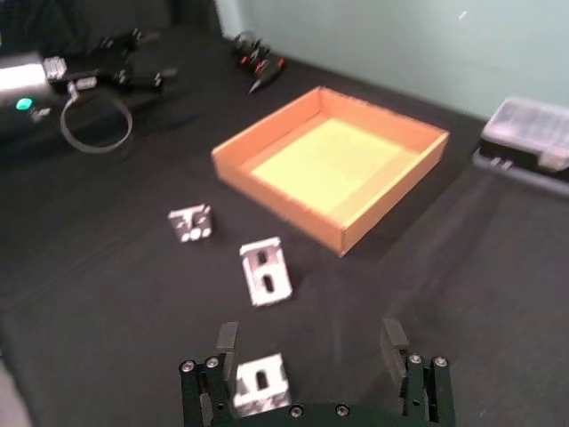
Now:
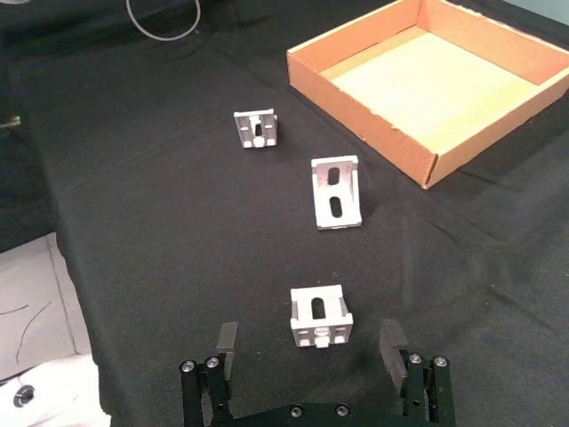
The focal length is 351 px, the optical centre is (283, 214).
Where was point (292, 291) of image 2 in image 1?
[239, 367]
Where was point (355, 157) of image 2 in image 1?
[277, 239]
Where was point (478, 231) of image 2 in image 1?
[389, 285]
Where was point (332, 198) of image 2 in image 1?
[264, 277]
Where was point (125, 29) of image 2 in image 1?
[62, 141]
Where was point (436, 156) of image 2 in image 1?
[342, 228]
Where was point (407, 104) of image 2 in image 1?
[320, 182]
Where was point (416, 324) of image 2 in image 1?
[348, 378]
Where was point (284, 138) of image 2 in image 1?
[218, 226]
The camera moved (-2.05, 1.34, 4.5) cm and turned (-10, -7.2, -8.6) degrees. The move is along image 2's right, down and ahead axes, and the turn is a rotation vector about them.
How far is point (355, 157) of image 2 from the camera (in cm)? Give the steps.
Same point in image 1: (277, 239)
Lens distortion: small
Corrected for the turn = (277, 239) rotated by (10, 7.2, 8.6) degrees = (322, 180)
Shift in x = 322 - 355 = -33 px
Pixels from centre = 322 - 283 = 39 px
Depth = (focal length × move right - pixels from centre × move ahead) / shift = (351 × (-2.05) - 39 × 4.5) / (-33) = (-719.55 - 175.5) / (-33) = -895.05 / (-33) = 27.1 cm
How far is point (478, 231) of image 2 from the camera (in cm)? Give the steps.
Same point in image 1: (389, 285)
Lens distortion: small
Corrected for the turn = (389, 285) rotated by (10, 7.2, 8.6) degrees = (428, 243)
Shift in x = 428 - 478 = -50 px
Pixels from centre = 428 - 283 = 145 px
Depth = (focal length × move right - pixels from centre × move ahead) / shift = (351 × (-2.05) - 145 × 4.5) / (-50) = (-719.55 - 652.5) / (-50) = -1372.05 / (-50) = 27.4 cm
